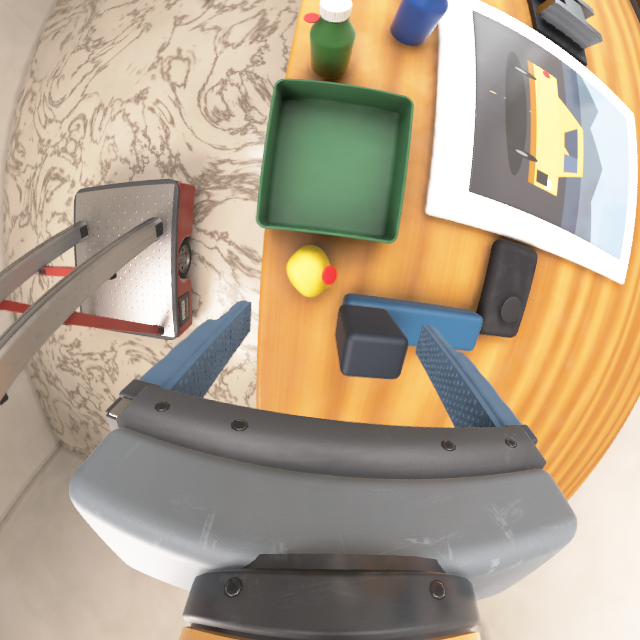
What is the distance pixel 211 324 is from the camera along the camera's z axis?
0.504ft

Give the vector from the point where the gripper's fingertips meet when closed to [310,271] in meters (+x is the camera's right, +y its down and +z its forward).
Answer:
(-0.022, -0.055, 0.074)

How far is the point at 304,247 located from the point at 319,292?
0.052 metres

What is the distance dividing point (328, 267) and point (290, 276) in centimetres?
4.3

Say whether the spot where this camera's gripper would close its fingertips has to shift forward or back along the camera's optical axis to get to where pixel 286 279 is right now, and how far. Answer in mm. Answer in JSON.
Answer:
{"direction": "forward", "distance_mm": 116}

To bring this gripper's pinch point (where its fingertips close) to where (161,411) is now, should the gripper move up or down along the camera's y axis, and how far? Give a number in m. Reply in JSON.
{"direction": "down", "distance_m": 0.020}

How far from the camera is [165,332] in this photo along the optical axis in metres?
0.959

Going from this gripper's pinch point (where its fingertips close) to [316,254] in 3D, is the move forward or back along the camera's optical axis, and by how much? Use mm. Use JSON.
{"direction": "forward", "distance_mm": 75}

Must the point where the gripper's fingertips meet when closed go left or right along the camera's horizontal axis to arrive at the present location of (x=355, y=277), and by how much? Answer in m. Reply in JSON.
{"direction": "right", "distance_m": 0.030}

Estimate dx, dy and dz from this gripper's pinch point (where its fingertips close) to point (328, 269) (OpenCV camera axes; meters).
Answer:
(-0.004, -0.056, 0.069)

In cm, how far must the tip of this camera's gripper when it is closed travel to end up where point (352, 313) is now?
6.2

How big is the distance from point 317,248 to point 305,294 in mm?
51

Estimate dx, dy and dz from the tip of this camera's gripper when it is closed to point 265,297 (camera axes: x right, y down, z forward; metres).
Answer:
(-0.077, -0.033, 0.123)

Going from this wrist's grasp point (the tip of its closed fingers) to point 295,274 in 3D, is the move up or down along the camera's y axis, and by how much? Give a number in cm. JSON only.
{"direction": "up", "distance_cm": 5.3}

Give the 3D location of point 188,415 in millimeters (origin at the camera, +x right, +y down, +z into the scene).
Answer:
(-36, 26, 69)

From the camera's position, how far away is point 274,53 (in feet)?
2.467

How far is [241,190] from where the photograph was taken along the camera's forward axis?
0.964 meters

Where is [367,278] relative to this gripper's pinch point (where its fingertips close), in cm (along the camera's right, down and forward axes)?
(4.4, -5.5, 11.7)

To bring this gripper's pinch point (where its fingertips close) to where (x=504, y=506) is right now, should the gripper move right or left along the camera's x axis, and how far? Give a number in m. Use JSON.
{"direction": "right", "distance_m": 0.032}

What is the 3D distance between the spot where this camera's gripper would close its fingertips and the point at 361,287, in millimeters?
134
